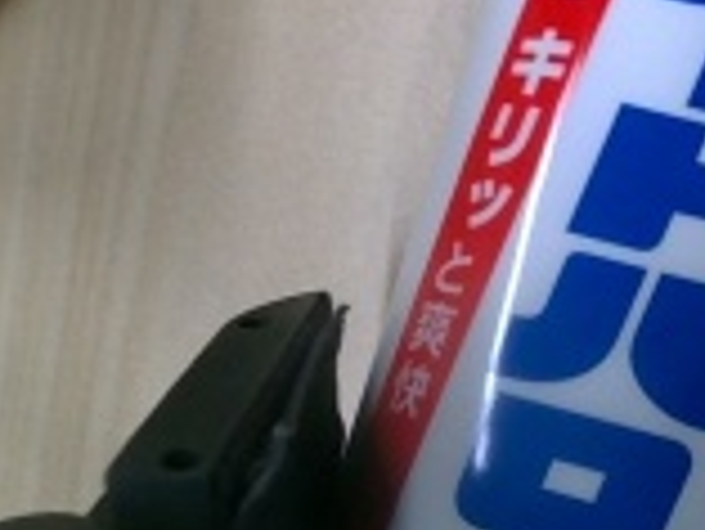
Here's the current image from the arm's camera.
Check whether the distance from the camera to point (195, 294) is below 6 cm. Nope.
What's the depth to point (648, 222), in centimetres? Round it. Around 8 cm.
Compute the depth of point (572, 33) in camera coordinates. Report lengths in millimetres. Around 86 mm.
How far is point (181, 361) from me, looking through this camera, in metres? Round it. Around 0.13 m.
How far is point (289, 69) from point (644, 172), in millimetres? Around 53 mm.
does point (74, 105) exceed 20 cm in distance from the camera Nope.
